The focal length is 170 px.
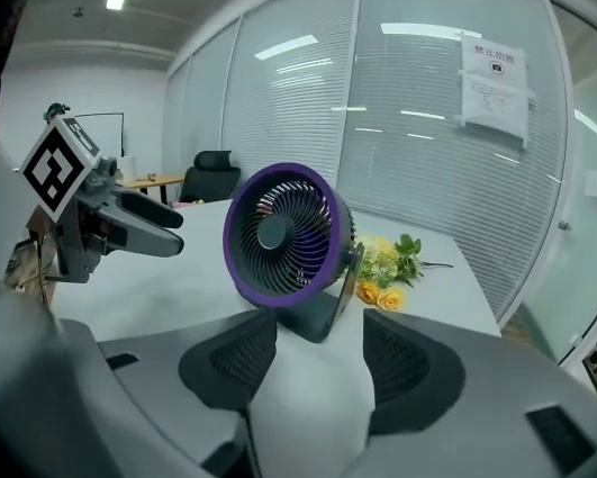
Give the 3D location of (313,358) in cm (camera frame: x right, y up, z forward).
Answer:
(1.4, -13.7, 17.4)

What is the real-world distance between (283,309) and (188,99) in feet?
8.59

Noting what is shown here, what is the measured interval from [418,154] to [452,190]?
0.22 meters

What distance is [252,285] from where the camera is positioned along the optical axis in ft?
0.62

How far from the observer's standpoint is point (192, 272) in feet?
0.96

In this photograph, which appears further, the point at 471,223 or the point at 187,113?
the point at 187,113

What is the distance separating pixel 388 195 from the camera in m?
0.72

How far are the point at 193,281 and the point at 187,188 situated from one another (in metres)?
1.28

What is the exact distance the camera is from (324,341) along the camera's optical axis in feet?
0.64

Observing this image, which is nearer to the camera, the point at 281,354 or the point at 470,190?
the point at 281,354

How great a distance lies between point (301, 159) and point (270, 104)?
1.553 feet

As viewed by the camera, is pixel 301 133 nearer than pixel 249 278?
No

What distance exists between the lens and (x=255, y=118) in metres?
1.03

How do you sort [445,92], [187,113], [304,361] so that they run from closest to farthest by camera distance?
1. [304,361]
2. [445,92]
3. [187,113]

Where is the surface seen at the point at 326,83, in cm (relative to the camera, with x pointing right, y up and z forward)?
(13.3, 82.8, 69.6)

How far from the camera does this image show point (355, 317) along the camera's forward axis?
0.756ft

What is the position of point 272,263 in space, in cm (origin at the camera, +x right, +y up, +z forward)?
(-3.0, -2.8, 19.3)

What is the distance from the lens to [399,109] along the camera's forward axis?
22.22 inches

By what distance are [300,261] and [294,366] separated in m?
0.12

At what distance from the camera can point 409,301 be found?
0.26 m

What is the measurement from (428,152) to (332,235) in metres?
0.77

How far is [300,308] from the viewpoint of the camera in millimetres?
237

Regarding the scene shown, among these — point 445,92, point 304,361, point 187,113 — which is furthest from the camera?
point 187,113
